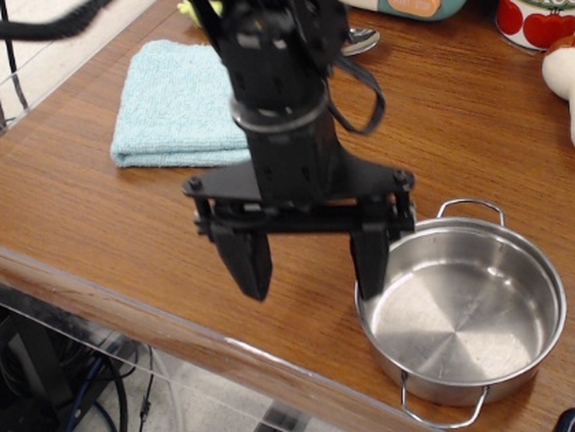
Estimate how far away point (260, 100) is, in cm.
32.2
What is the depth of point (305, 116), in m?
0.321
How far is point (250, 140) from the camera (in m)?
0.335
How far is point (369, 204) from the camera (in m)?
0.373
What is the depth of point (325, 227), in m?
0.375
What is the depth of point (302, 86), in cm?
31.9
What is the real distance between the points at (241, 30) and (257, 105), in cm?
3.1
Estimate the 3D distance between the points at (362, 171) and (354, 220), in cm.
2.3
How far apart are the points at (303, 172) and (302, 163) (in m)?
0.005
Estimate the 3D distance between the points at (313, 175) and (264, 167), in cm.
2.1
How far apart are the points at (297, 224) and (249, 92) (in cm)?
7.7
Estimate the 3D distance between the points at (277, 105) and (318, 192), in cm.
4.7
